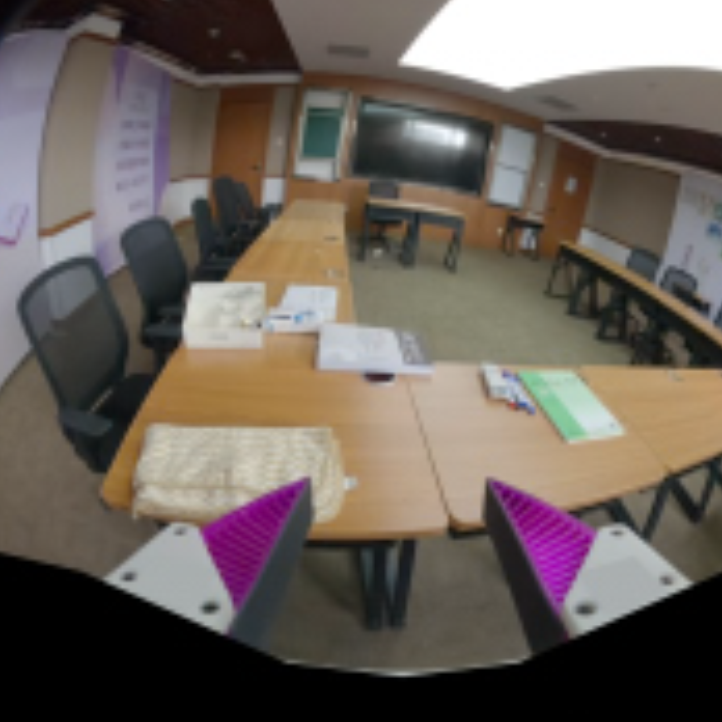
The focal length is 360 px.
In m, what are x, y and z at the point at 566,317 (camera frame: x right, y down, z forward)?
(2.302, -0.484, 3.615)

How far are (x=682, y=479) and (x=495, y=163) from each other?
18.501 ft

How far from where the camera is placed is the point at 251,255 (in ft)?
5.168

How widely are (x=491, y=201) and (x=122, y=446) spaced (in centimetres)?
646.2

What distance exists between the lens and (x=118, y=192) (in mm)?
2864

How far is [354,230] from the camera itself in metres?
5.719

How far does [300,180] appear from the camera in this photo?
17.186ft

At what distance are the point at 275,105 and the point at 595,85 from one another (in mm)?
4546

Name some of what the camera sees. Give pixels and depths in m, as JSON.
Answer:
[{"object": "wooden table", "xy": [304, 404], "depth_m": 0.744}, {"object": "blackboard", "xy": [412, 143], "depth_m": 4.999}, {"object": "pale folded towel", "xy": [213, 470], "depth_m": 0.534}]

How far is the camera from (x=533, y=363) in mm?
2612

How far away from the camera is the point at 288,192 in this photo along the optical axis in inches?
209.66

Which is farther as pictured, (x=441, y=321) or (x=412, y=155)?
(x=412, y=155)

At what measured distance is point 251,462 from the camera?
1.834 ft

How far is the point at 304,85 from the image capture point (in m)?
4.306

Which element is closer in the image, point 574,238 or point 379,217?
point 379,217

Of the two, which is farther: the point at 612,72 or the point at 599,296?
the point at 599,296

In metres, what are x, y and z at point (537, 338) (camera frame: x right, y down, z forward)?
(1.596, -0.202, 3.031)

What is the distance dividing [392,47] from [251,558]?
14.831 feet
